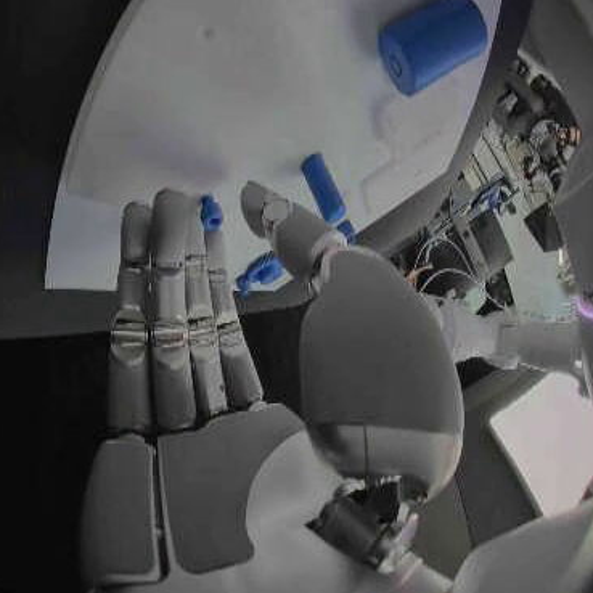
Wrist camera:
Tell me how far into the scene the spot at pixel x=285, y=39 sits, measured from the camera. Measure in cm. I'd say 6.9 cm.
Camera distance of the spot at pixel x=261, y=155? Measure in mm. Around 123 mm.
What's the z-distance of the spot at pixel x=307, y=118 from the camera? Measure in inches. It's 4.5 in away.
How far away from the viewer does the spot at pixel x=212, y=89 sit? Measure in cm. 7.4 cm from the camera.
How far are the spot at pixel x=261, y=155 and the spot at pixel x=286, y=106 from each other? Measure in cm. The distance is about 3.1 cm.
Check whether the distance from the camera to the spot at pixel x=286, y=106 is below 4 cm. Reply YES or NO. NO.
